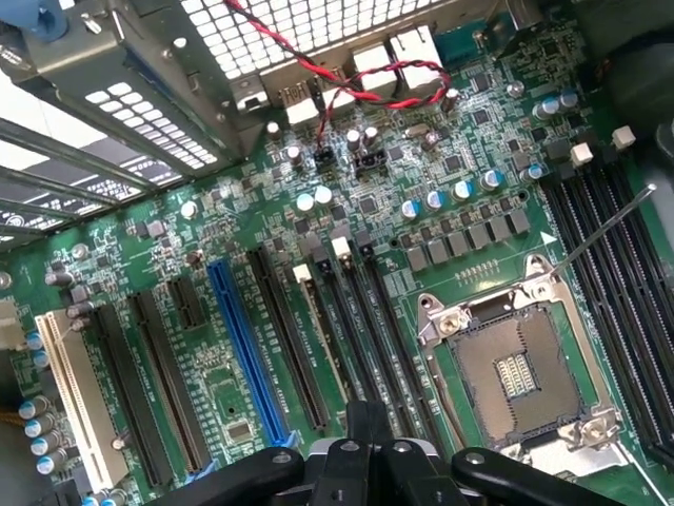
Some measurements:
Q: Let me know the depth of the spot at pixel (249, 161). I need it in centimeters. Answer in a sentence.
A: The camera is separated from the spot at pixel (249, 161) by 20.5 cm.
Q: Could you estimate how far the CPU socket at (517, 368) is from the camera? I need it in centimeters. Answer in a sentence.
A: The distance between the lens and the CPU socket at (517, 368) is 19.9 cm.
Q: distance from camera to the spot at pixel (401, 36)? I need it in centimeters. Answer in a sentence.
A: In this image, the depth of the spot at pixel (401, 36) is roughly 17.3 cm.
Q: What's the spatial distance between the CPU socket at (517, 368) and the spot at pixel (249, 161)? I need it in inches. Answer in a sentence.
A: The Euclidean distance from the CPU socket at (517, 368) to the spot at pixel (249, 161) measures 6.5 in.
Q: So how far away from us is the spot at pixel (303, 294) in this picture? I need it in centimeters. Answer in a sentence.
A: Measured from the camera, the spot at pixel (303, 294) is 20.2 cm away.
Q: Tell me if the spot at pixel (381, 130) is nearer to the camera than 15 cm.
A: nope
